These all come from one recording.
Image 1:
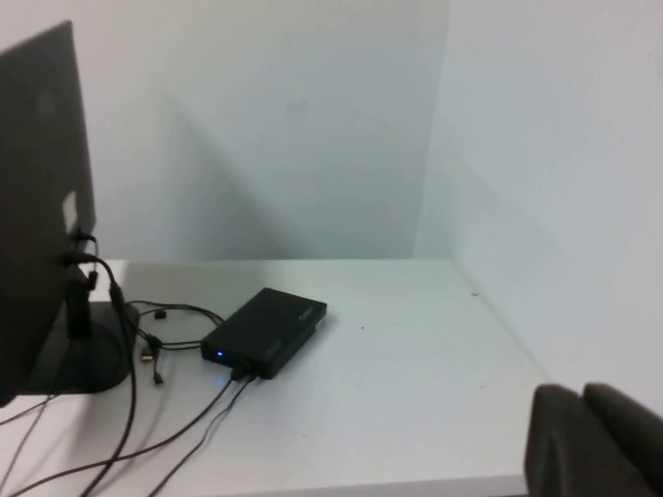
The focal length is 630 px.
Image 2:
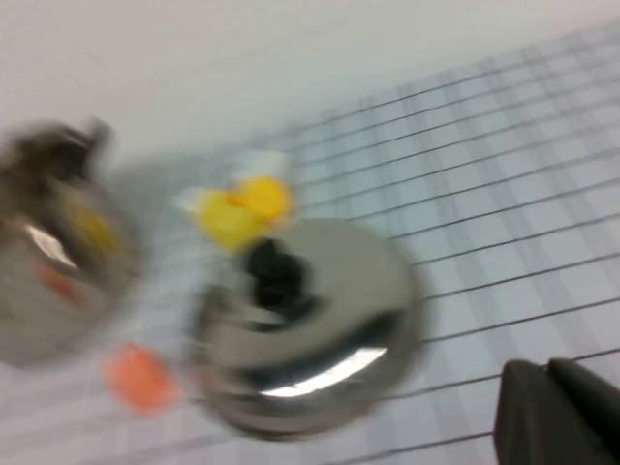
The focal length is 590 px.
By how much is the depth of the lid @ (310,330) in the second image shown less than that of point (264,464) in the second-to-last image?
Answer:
278 millimetres
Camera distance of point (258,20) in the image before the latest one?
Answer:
Around 1164 millimetres
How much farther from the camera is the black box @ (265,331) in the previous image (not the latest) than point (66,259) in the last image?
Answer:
353 millimetres
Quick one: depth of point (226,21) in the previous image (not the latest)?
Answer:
Around 1156 millimetres
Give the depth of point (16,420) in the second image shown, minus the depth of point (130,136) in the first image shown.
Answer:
-709 millimetres
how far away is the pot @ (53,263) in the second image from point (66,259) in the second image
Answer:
Around 12 millimetres
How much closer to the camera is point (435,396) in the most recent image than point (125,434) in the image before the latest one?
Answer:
319 millimetres
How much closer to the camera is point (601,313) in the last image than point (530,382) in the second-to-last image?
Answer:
496 millimetres
